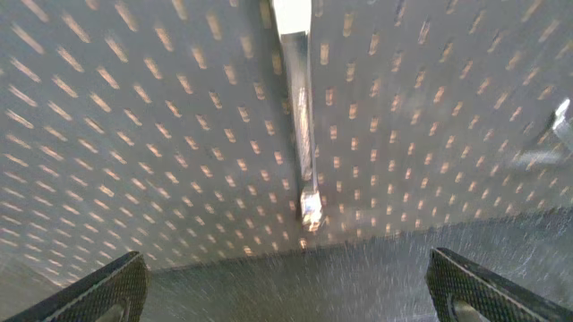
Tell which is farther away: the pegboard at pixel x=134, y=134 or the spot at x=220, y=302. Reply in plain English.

My answer is the spot at x=220, y=302.

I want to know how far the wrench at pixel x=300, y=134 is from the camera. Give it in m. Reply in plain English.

I'd estimate 0.188 m.

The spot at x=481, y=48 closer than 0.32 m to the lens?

Yes.

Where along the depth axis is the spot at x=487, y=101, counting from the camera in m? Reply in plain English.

That's 0.179 m.

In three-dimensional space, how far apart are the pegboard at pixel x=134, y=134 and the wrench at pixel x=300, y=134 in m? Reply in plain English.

It comes to 0.106 m.

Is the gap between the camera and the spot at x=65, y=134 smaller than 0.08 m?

No.

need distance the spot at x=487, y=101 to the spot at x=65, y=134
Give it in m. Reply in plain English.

~0.265 m

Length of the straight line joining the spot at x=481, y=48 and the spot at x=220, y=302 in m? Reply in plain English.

Roughly 0.274 m in a straight line.

